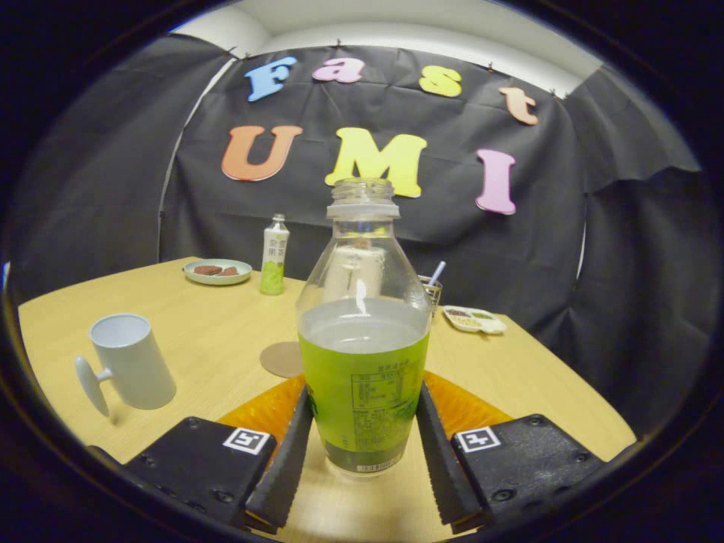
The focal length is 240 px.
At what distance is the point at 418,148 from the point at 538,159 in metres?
0.504

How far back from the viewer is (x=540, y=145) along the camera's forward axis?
25.54 inches

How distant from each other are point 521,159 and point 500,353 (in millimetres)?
815

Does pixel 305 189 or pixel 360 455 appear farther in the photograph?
pixel 305 189

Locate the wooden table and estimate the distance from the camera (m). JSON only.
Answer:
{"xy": [216, 331], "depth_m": 0.351}

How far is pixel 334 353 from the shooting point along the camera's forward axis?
91 mm

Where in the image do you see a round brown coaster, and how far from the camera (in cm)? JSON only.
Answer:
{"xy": [283, 359], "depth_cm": 31.9}

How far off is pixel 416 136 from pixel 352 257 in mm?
885

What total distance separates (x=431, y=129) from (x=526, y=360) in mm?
904

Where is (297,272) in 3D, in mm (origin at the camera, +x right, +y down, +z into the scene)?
(-227, 4, 835)

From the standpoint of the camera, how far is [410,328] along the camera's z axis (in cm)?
9.6

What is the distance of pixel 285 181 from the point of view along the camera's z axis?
0.792 metres

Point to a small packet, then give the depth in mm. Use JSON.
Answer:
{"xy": [474, 320], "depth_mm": 543}

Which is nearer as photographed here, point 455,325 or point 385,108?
point 455,325

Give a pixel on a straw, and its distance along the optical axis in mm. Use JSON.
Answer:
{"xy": [438, 271], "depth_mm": 561}

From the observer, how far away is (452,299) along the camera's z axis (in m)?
0.813

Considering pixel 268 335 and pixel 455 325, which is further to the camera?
pixel 455 325

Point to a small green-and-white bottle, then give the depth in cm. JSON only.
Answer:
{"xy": [275, 257], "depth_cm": 57.8}

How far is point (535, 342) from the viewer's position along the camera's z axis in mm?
456

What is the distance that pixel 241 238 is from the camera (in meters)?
0.825

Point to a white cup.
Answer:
(132, 364)

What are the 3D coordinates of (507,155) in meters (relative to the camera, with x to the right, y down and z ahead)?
(0.549, -0.512, 0.699)

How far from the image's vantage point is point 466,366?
0.364 metres
